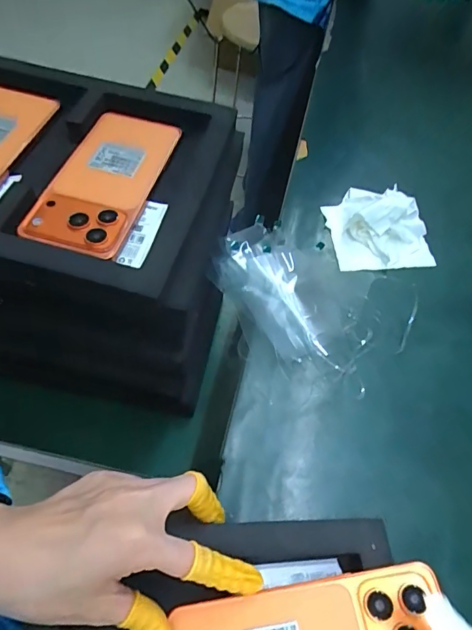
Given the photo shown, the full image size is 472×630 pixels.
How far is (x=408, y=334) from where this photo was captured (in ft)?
1.30

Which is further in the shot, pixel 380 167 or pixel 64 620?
pixel 380 167

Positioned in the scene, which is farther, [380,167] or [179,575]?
[380,167]

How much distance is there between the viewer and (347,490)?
0.34m

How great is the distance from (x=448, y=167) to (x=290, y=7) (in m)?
0.46

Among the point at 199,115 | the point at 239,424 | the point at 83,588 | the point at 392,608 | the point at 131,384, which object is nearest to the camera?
the point at 83,588

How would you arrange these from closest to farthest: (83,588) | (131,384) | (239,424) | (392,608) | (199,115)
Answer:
(83,588) → (392,608) → (239,424) → (199,115) → (131,384)

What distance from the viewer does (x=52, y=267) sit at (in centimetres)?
28.8

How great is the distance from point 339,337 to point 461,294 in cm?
13.0

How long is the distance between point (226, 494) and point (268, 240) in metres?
0.25

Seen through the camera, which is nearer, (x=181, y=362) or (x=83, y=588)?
(x=83, y=588)

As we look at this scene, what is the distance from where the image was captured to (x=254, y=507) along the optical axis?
1.037 feet

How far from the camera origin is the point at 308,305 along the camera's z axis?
0.42 metres

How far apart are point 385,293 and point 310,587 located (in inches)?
10.03

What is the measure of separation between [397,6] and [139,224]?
901 millimetres

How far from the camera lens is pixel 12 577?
224mm

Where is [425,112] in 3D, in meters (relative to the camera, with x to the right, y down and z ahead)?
(0.247, -0.264, 0.574)

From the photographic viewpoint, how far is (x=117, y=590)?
0.25 metres

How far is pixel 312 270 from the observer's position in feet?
1.44

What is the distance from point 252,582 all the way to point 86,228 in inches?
10.27

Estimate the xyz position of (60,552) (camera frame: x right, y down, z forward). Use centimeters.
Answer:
(-9.3, 12.5, 23.2)

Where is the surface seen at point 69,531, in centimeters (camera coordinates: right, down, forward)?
(-9.1, 11.8, 24.0)

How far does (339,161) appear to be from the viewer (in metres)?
0.52
